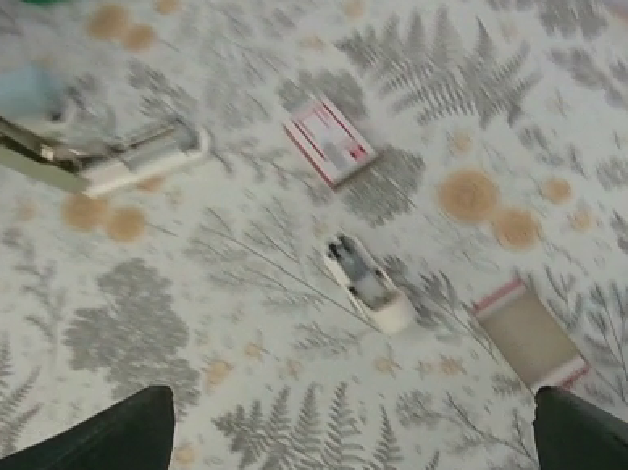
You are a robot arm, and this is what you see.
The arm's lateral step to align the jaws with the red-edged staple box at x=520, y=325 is 10.1 cm to the right.
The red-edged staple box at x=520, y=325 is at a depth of 38.8 cm.
